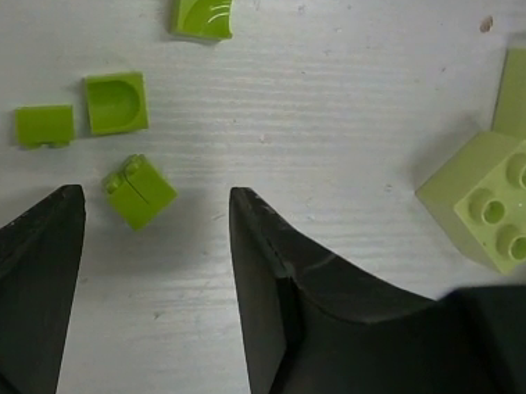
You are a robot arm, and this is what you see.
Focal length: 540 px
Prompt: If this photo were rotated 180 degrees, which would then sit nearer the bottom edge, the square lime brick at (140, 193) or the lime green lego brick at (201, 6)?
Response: The lime green lego brick.

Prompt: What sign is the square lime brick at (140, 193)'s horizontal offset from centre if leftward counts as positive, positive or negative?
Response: Positive.

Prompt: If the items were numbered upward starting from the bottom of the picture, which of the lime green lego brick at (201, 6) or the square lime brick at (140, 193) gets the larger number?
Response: The lime green lego brick.

